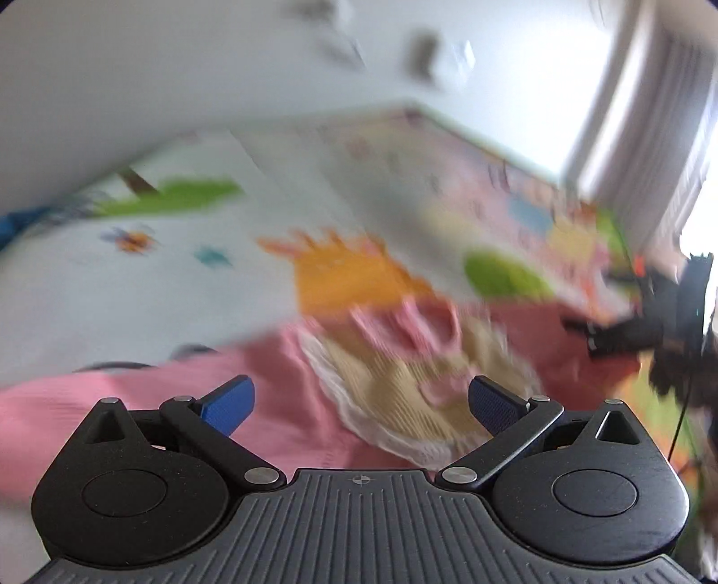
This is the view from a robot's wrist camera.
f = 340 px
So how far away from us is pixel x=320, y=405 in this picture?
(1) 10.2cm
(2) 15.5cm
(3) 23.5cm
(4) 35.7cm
3
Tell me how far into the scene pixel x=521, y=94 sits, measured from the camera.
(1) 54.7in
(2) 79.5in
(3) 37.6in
3
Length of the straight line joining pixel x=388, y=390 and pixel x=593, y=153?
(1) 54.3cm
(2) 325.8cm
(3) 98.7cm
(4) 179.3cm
4
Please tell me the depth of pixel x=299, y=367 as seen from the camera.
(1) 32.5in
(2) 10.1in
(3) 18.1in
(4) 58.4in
2
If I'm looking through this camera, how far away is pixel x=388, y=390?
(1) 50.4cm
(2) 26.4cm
2
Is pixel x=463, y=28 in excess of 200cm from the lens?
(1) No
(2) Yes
1
